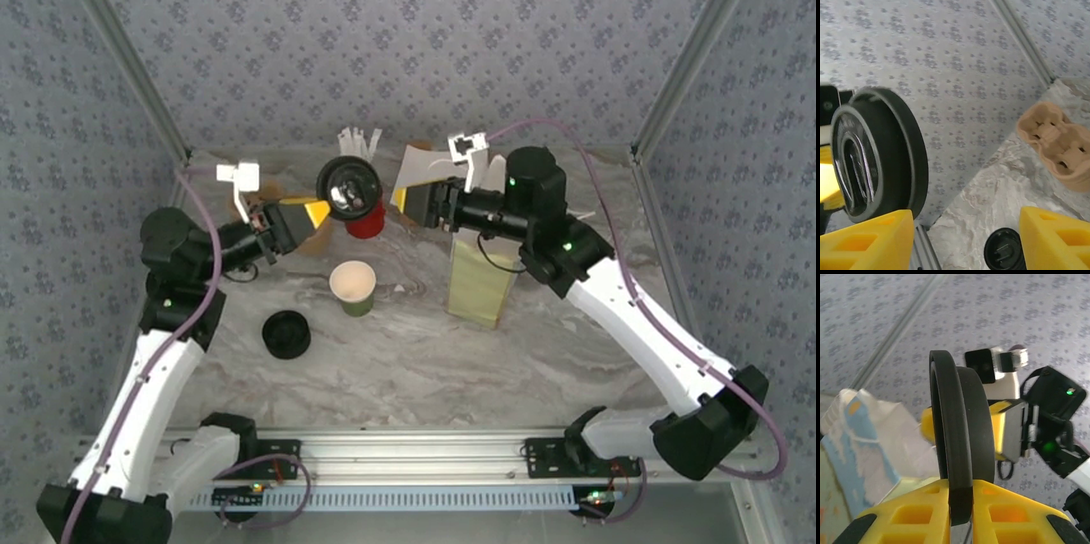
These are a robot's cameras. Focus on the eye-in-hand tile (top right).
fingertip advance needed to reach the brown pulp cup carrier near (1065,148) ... 13 inches
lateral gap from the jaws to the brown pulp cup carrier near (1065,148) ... 9 inches right
